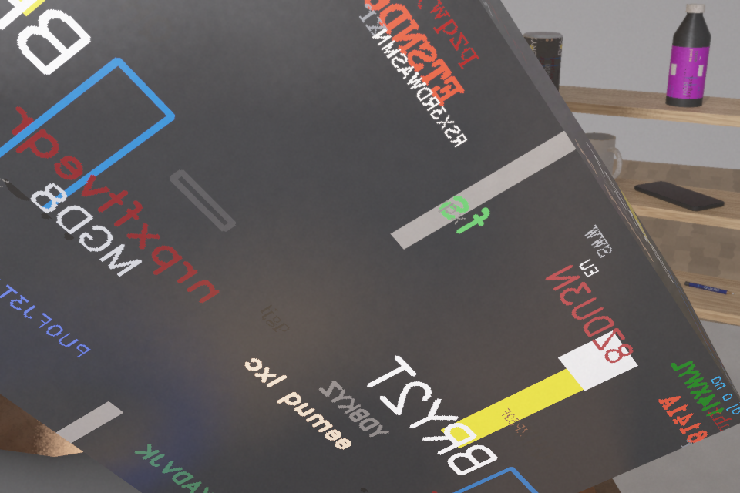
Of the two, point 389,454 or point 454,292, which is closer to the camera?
point 454,292

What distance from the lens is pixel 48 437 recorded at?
0.407 m

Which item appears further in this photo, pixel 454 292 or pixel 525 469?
pixel 525 469

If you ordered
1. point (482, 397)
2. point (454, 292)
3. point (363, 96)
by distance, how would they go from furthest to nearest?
point (482, 397) → point (454, 292) → point (363, 96)

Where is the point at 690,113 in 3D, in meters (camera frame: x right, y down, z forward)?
(0.538, -0.223, 1.379)

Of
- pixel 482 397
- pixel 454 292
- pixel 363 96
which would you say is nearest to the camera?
pixel 363 96

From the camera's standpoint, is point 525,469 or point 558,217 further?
point 525,469

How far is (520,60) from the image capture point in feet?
0.529

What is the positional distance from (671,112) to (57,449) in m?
1.233

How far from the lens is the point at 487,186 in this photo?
173 millimetres

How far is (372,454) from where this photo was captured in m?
0.222

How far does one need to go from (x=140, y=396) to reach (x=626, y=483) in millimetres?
327

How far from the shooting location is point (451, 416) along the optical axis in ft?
0.703

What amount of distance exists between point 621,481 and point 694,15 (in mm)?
1139

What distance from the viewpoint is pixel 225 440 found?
0.218 metres

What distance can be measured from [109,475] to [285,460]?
0.094 metres

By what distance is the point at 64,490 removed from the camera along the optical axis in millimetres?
283

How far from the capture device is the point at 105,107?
0.526 feet

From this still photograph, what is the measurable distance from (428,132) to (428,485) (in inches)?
4.41

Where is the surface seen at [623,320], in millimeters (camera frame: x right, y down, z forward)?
(61, 18, 196)

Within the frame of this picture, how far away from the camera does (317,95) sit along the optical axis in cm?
16.0

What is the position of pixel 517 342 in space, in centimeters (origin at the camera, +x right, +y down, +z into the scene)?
(3.6, 2.3, 19.9)
